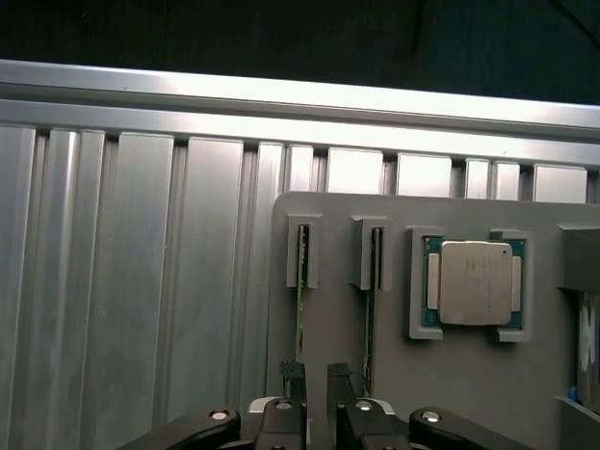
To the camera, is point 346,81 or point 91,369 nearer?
point 91,369

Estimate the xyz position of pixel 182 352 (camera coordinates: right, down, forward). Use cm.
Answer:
(-6.6, 7.2, 21.2)

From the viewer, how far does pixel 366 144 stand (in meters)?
0.22

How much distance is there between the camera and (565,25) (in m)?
1.12

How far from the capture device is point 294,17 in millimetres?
1088

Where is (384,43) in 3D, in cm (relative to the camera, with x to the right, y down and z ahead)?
(24.4, -52.2, 109.4)

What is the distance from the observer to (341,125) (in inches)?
8.63

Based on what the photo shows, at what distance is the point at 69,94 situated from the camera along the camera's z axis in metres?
0.22

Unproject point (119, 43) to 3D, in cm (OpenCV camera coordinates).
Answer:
(-50.9, -51.2, 106.4)

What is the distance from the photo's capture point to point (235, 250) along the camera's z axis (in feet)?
0.71

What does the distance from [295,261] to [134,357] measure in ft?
0.36

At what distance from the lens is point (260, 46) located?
42.43 inches

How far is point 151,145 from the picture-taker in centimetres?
21.7

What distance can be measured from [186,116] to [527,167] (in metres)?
0.20

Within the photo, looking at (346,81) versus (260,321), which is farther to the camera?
(346,81)

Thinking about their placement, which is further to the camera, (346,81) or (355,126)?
(346,81)

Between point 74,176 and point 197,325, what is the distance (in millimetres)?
111

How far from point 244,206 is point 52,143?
0.381 ft

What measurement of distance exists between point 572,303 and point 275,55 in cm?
103.8

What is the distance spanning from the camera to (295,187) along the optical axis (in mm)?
217

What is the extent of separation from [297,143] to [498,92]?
1.10m
